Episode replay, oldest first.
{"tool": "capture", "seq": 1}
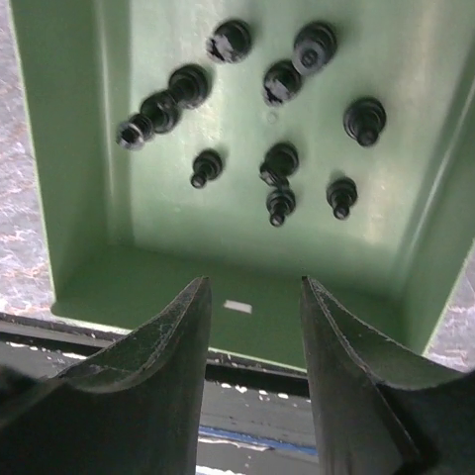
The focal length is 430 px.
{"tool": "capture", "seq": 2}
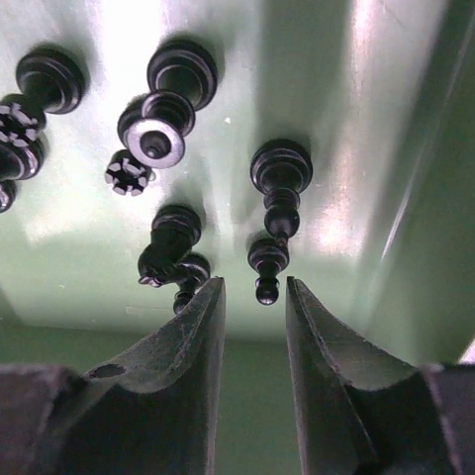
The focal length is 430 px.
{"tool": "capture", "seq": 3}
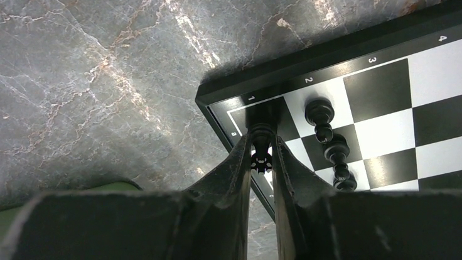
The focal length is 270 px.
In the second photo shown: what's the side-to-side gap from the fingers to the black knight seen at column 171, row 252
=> About 0.027 m to the left, I think.
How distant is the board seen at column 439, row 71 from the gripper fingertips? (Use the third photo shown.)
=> I estimate 0.097 m.
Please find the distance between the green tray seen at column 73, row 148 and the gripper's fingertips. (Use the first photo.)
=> Approximately 0.118 m.
